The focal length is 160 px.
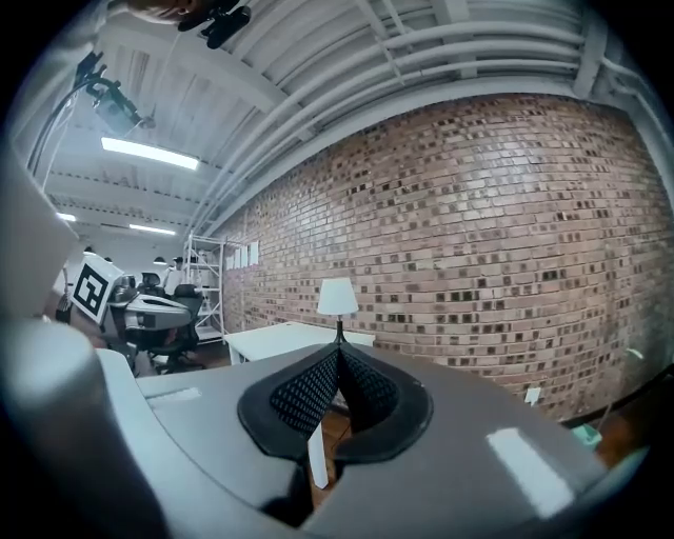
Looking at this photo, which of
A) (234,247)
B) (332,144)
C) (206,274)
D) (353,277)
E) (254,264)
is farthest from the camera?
(206,274)

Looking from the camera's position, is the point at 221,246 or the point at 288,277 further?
the point at 221,246

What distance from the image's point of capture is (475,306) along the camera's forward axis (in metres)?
0.667

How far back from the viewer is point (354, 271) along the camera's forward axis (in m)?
1.086

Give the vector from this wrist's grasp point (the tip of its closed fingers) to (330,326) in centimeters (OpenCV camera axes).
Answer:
(-5.5, 41.3, 104.8)

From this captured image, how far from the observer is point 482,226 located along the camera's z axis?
671 mm

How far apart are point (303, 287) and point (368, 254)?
2.082 feet

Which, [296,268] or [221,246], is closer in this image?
[296,268]

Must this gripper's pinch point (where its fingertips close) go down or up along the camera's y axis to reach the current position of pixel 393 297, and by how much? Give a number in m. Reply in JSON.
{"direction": "down", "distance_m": 0.141}

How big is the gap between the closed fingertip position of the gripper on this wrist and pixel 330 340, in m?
0.875

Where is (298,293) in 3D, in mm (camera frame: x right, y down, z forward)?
(-352, 247, 1371)

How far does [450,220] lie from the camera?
2.539 feet

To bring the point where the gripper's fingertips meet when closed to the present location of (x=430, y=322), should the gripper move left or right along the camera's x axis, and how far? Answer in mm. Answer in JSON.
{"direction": "right", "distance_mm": 521}

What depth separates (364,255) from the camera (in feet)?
3.452

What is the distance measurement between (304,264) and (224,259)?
84.92 inches

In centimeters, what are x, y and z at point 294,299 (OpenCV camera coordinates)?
(-39.9, 31.0, 139.6)

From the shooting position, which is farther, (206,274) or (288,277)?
(206,274)

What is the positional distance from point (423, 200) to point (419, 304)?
622 mm

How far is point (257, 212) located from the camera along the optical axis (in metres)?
1.977

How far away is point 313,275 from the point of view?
1291mm

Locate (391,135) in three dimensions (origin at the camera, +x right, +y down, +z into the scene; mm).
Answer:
(412, -1015, 1001)

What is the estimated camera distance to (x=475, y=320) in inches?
25.88

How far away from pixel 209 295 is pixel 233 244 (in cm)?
131.4

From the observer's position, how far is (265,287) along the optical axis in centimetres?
167.1

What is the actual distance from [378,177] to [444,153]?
1.584ft

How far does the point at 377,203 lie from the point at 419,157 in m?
0.440

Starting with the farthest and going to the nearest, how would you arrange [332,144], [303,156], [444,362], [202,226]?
[202,226]
[303,156]
[332,144]
[444,362]
